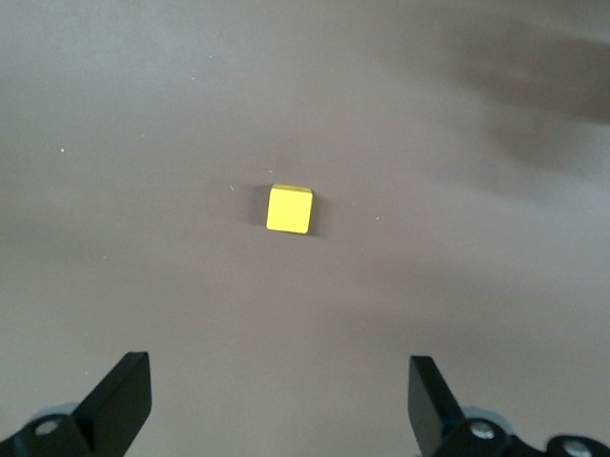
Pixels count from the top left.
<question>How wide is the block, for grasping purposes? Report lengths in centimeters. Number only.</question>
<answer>5.0</answer>
